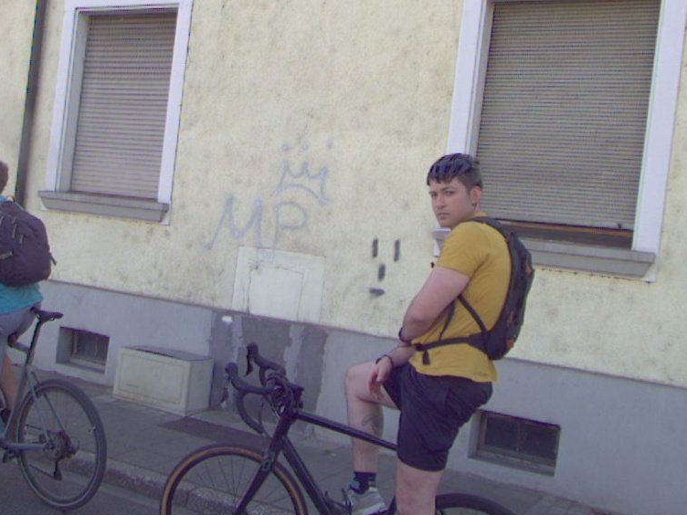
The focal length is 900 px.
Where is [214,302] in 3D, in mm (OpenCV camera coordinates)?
(-1126, 379, 7771)

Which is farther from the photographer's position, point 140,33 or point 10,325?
point 140,33

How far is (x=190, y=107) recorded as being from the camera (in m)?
7.97

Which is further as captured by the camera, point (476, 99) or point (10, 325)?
point (476, 99)

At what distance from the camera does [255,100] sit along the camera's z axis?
25.2 ft

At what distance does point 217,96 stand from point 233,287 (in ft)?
5.34

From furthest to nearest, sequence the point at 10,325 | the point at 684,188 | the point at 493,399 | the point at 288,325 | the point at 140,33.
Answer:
the point at 140,33 → the point at 288,325 → the point at 684,188 → the point at 10,325 → the point at 493,399

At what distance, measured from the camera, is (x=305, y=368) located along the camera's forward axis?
288 inches

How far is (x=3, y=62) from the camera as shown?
8924 mm

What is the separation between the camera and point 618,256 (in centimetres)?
637

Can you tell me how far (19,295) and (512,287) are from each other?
2.77 meters

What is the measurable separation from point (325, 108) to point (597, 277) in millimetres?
2466

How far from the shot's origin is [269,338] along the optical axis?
7.46 metres

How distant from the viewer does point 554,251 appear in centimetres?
654

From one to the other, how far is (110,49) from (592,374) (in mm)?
5227

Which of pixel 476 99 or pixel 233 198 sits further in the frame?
pixel 233 198

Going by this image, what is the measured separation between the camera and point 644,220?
645cm

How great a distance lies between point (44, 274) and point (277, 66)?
3.41 meters

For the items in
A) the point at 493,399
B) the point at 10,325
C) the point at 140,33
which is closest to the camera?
the point at 493,399

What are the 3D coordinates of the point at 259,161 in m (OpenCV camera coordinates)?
(-0.72, -0.79, 7.67)

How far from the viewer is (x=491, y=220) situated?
3.66 metres

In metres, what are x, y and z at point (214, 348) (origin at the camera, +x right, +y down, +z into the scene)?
(-1.12, 0.75, 7.67)

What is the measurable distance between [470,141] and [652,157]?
125 cm
